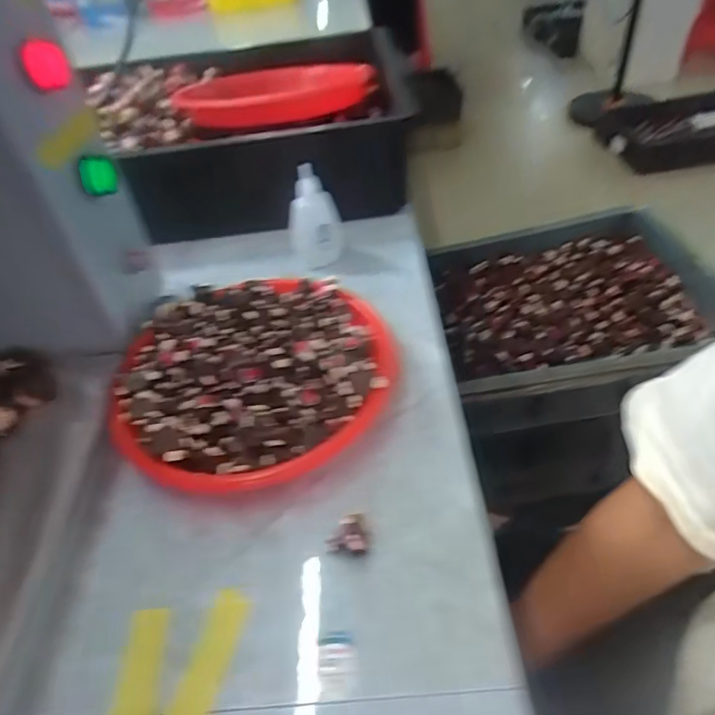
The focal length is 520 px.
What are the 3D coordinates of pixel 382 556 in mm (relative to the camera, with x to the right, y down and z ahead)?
(14, 109, 285)

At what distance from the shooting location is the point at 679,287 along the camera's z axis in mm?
991

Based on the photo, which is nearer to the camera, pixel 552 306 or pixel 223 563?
pixel 223 563

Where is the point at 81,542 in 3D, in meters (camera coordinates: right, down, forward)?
(-0.162, 0.108, 0.304)

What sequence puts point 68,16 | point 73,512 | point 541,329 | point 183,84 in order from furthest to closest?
point 68,16, point 541,329, point 183,84, point 73,512

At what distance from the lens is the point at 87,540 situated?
306 millimetres

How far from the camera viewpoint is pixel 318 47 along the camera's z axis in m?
0.729

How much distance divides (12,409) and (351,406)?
0.230 metres

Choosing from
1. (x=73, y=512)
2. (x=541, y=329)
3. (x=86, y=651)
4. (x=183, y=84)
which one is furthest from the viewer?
(x=541, y=329)

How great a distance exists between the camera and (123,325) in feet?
1.412

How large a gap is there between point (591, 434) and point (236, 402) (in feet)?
2.432

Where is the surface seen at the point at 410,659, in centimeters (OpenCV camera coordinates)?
(2.6, 14.5, 24.9)

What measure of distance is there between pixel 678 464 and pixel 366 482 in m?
0.192

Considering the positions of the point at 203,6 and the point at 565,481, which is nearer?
the point at 565,481

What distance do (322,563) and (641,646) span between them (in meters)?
0.284

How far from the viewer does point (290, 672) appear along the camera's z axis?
0.252 metres

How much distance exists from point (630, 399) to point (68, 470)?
393 mm

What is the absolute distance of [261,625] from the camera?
268mm

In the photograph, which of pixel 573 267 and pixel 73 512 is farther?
pixel 573 267

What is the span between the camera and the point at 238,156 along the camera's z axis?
19.28 inches

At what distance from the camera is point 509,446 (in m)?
0.875

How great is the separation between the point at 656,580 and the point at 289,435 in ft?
0.960

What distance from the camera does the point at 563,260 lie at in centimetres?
110.6
